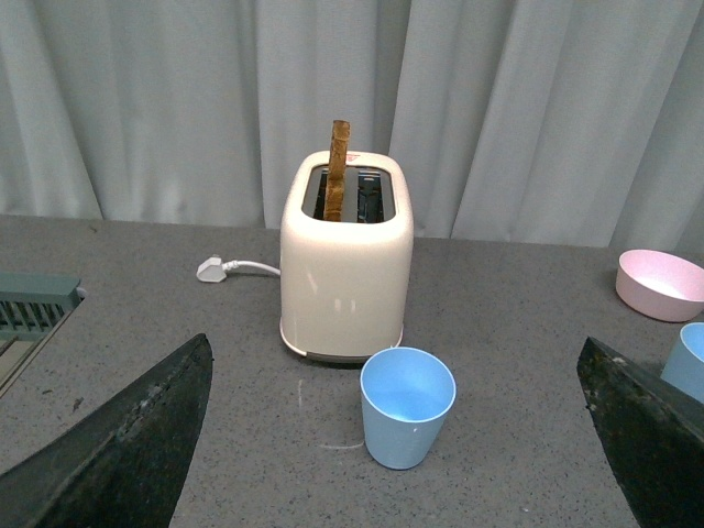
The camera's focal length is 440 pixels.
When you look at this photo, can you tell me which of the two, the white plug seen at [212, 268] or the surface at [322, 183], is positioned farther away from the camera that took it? The white plug seen at [212, 268]
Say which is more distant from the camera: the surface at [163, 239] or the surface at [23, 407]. The surface at [163, 239]
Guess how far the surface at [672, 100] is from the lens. 610 mm
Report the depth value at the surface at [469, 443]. 402 mm
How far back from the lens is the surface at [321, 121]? 624 mm
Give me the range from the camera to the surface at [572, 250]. 716 mm
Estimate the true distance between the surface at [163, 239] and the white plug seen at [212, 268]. 151 mm
